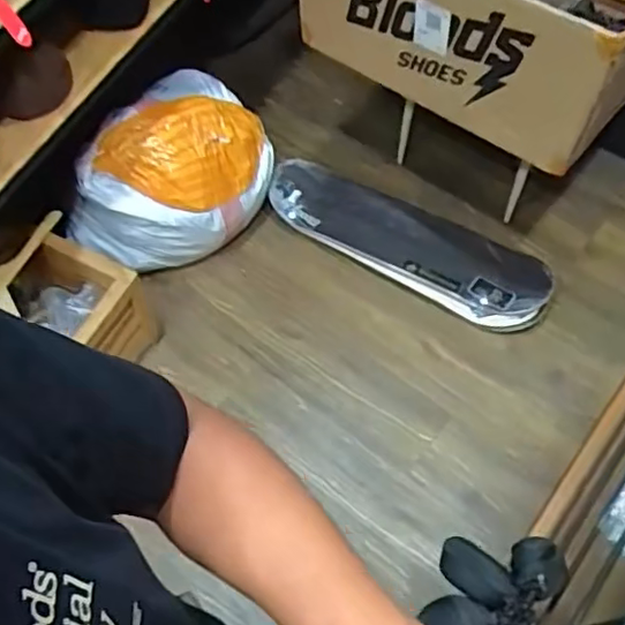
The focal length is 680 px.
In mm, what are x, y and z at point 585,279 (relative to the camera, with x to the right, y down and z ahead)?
(702, -84, 1760)

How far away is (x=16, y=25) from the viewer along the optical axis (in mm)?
1142

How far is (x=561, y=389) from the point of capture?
158.5cm

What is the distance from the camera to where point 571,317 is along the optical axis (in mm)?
1694

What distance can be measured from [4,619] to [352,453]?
1340 millimetres

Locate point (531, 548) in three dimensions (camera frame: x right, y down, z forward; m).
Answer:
(0.307, 0.331, 0.949)

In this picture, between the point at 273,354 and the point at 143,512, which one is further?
the point at 273,354

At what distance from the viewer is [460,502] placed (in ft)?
4.83

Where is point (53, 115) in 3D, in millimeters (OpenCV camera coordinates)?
(-490, -372, 1297)

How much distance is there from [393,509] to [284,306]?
0.59 m

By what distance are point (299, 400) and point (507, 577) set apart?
0.83 metres

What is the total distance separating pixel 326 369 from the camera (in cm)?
168.2

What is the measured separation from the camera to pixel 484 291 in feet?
5.55

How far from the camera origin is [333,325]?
1.72 meters

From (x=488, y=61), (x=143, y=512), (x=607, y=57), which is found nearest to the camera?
(x=143, y=512)

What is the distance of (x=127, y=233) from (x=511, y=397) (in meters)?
1.02

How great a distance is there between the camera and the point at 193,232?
5.637 feet

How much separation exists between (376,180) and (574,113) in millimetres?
816

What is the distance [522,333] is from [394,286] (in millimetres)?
340

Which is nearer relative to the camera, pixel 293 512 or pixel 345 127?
pixel 293 512

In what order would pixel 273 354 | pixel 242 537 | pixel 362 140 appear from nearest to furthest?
pixel 242 537 < pixel 273 354 < pixel 362 140

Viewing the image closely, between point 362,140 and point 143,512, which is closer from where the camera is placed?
point 143,512

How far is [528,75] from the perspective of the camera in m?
1.24
